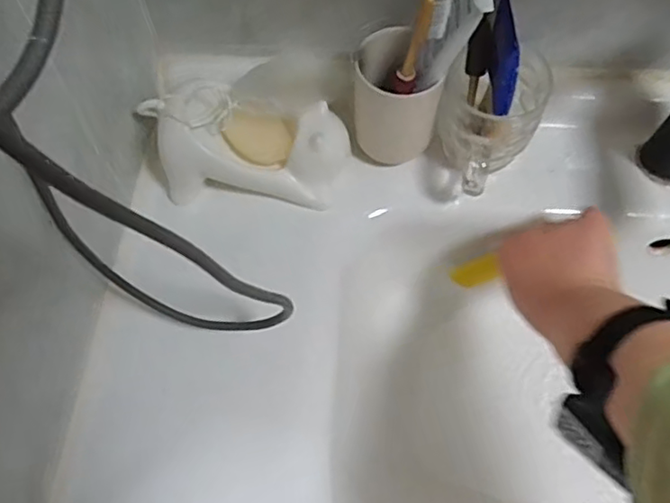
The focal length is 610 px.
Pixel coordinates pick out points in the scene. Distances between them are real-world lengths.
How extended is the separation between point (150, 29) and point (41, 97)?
199mm

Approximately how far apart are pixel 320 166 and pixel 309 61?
0.11 m

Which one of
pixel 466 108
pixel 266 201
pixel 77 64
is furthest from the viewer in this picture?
pixel 266 201

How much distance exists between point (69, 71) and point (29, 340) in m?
0.17

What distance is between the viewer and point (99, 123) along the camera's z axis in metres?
0.45

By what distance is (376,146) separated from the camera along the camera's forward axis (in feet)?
1.71

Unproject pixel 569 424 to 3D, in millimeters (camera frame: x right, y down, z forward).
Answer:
(152, 112, 398)

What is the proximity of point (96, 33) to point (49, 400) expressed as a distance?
0.850ft

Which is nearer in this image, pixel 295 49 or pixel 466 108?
pixel 466 108

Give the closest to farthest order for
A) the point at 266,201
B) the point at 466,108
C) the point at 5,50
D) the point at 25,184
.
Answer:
the point at 5,50, the point at 25,184, the point at 466,108, the point at 266,201

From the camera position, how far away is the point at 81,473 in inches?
16.39

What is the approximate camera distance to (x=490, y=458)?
595 millimetres

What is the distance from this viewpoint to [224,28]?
1.745 feet

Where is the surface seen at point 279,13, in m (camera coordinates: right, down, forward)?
(-0.047, -0.201, 0.517)

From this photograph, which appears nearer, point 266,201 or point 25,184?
point 25,184

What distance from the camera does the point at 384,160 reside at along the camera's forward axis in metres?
0.52

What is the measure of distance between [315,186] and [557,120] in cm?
21.9

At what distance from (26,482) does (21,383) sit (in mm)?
66

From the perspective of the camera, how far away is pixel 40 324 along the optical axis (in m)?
0.39

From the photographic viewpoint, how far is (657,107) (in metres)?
0.55

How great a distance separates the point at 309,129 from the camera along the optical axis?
0.49 m

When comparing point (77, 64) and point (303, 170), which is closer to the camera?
point (77, 64)

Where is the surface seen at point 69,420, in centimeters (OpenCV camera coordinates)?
(-18.7, 11.9, 42.8)
